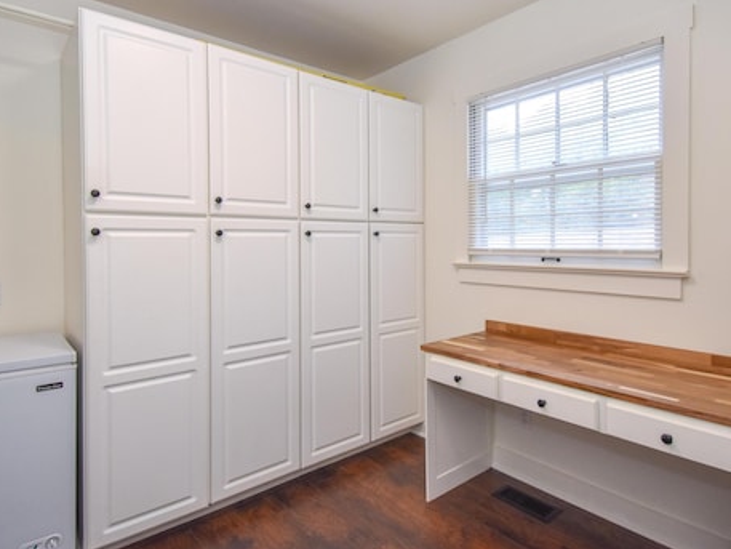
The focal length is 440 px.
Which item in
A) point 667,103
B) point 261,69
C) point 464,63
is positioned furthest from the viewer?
point 464,63

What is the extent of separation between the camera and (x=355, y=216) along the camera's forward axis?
8.48ft

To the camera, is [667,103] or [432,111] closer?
[667,103]

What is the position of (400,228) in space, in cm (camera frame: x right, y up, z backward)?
(23, 31, -282)

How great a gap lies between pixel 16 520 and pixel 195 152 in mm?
1583

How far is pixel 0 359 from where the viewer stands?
1719 mm

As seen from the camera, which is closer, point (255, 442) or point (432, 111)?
point (255, 442)

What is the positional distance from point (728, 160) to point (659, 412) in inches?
40.3

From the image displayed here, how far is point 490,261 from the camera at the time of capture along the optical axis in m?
2.58

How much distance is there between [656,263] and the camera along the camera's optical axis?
193 centimetres

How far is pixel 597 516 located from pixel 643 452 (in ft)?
1.36

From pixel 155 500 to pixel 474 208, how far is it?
2176mm

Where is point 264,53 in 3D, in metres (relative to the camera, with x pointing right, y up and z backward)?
(-0.66, 1.46, -2.85)

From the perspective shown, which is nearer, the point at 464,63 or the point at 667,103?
the point at 667,103

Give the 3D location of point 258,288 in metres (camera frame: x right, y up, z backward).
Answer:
(-0.54, -0.06, -2.24)

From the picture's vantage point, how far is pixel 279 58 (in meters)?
2.90

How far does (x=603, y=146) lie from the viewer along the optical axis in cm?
206

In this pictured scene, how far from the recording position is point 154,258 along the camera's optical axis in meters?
1.92

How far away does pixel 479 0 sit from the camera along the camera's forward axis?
223 cm

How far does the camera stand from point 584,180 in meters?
2.13

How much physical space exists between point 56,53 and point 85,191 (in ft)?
3.13

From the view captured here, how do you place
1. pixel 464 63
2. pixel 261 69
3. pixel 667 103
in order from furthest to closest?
pixel 464 63 → pixel 261 69 → pixel 667 103

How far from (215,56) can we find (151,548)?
2.19m
